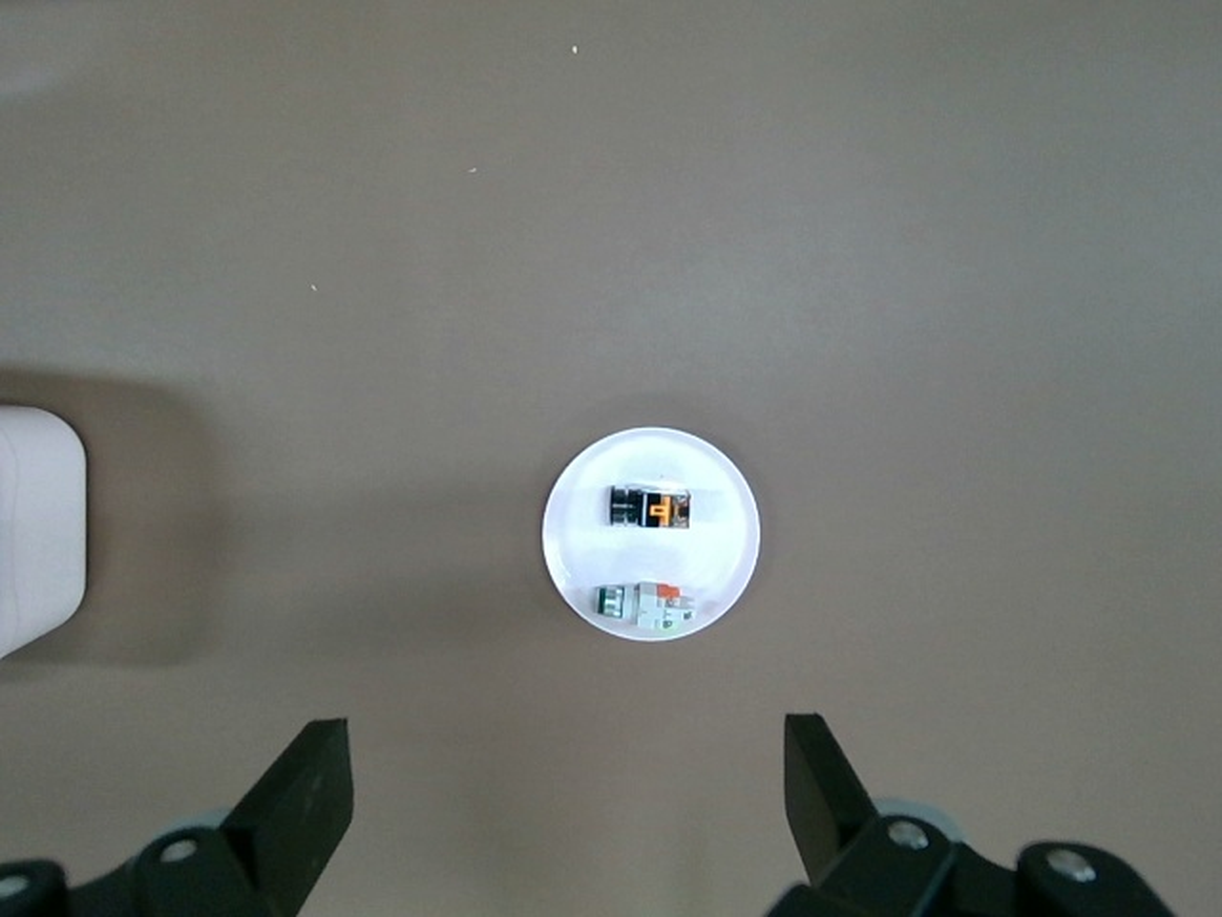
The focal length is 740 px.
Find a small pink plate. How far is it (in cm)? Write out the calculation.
Position in the image: (716, 545)
Edges: (543, 534), (758, 534)
Size in the image = 758 - 543 = 215 px
Actual size ~ 18.6 cm
Distance from the camera = focal length * actual size / size in the image = 740 * 18.6 / 215 = 64.0 cm
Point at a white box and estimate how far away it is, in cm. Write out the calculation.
Position in the image: (29, 526)
Edges: (43, 411), (43, 635)
Size in the image = 635 - 411 = 224 px
Actual size ~ 18.3 cm
Distance from the camera = focal length * actual size / size in the image = 740 * 18.3 / 224 = 60.5 cm
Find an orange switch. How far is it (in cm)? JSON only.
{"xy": [650, 505], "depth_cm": 61.8}
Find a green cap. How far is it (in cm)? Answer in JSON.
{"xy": [640, 604], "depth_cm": 63.0}
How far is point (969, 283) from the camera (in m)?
0.622
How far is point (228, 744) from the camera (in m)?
0.669
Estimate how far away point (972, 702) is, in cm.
66.1
